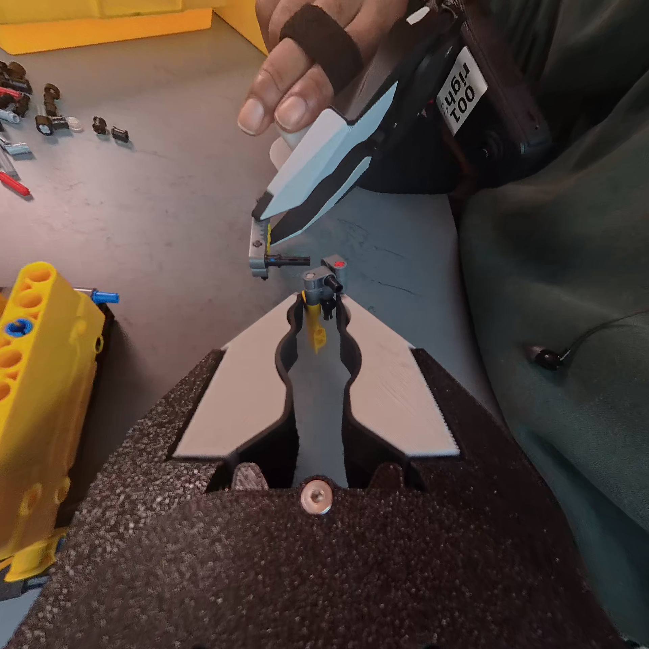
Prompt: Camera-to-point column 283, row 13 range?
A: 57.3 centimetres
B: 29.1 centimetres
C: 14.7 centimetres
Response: C

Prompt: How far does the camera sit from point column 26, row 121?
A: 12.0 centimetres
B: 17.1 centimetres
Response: B

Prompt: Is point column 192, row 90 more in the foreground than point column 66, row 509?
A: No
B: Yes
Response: A

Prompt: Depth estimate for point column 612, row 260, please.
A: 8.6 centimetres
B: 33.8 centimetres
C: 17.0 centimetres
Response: C

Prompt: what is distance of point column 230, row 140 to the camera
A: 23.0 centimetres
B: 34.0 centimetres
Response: A

